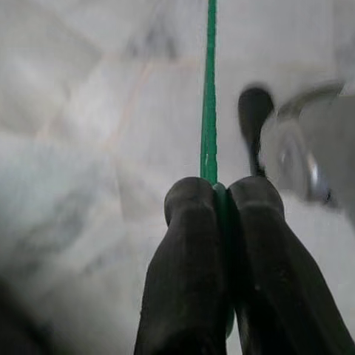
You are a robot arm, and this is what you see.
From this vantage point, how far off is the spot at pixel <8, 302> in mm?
846 mm

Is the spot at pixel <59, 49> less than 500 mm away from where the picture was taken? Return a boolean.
False

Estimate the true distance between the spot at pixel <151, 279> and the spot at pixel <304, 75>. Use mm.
595 mm

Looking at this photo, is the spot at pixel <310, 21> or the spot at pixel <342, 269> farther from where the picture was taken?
The spot at pixel <342, 269>

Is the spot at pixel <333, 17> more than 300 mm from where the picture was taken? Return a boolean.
True

